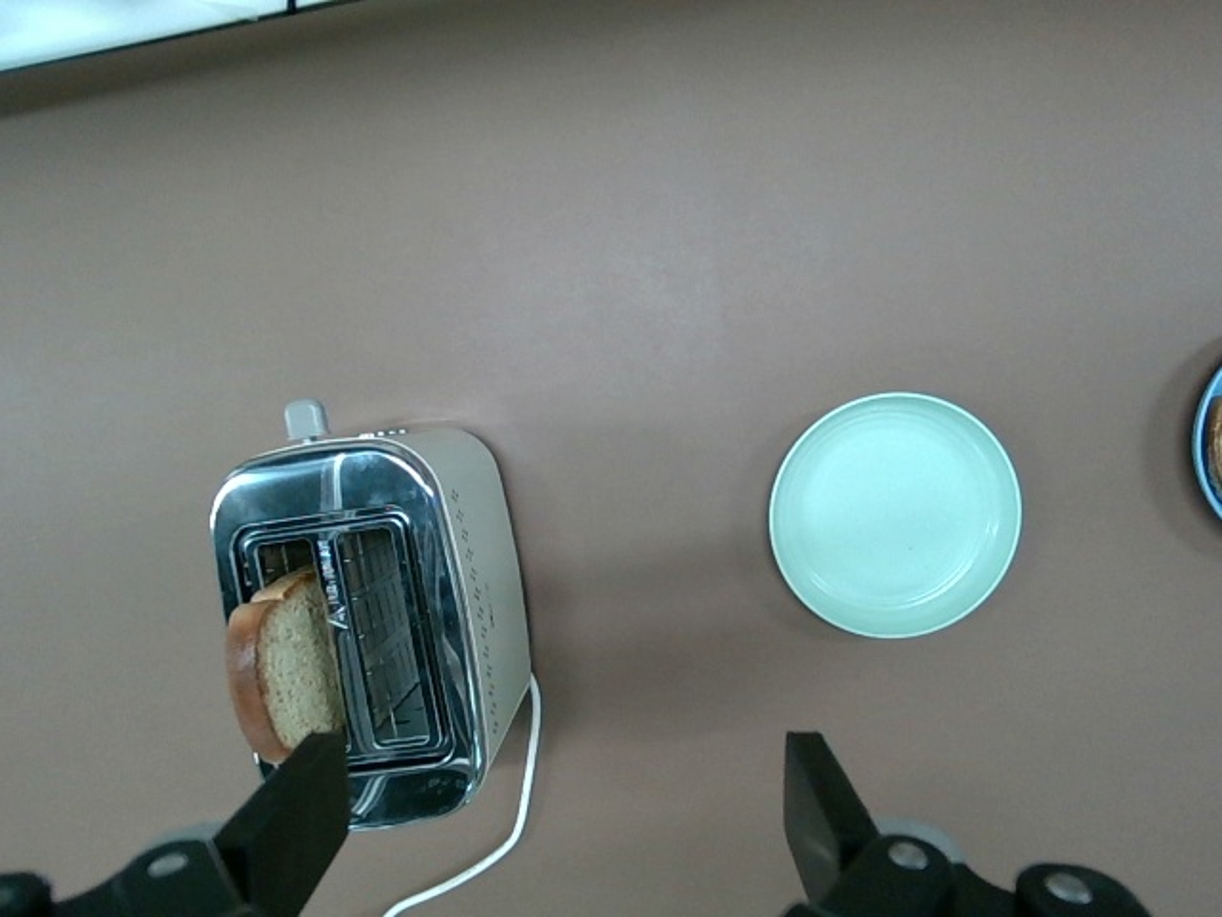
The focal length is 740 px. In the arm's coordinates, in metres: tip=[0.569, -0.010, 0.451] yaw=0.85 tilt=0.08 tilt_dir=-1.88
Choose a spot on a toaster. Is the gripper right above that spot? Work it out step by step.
Toaster: at (396, 514)
Going straight down, the gripper lands at: (647, 474)
Offset right in the picture ≈ -0.145 m
Offset up in the picture ≈ 0.000 m
Picture right, in the arm's axes = (cos(yaw), sin(yaw)) = (cos(0.85), sin(0.85)) = (0.660, 0.751)
Picture up, in the arm's axes = (-sin(yaw), cos(yaw)) = (-0.751, 0.660)
Move = offset right * picture right + offset up * picture up = -0.145 * (0.660, 0.751) + 0.000 * (-0.751, 0.660) = (-0.096, -0.109) m
Goal = tip + move = (0.569, -0.010) + (-0.096, -0.109) = (0.473, -0.119) m
Length of the move = sqrt((-0.096)^2 + (-0.109)^2) = 0.145 m
Lined up (within 0.02 m)? 0.145 >= 0.02, so no
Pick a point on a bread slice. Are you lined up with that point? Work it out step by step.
Bread slice: at (281, 663)
Going straight down, the gripper lands at: (647, 474)
Offset right in the picture ≈ -0.208 m
Offset up in the picture ≈ -0.083 m
Picture right, in the arm's axes = (cos(yaw), sin(yaw)) = (cos(0.85), sin(0.85)) = (0.660, 0.751)
Picture up, in the arm's axes = (-sin(yaw), cos(yaw)) = (-0.751, 0.660)
Move = offset right * picture right + offset up * picture up = -0.208 * (0.660, 0.751) + (-0.083) * (-0.751, 0.660) = (-0.075, -0.211) m
Goal = tip + move = (0.569, -0.010) + (-0.075, -0.211) = (0.494, -0.221) m
Length of the move = sqrt((-0.075)^2 + (-0.211)^2) = 0.224 m
Lined up (within 0.02 m)? 0.224 >= 0.02, so no
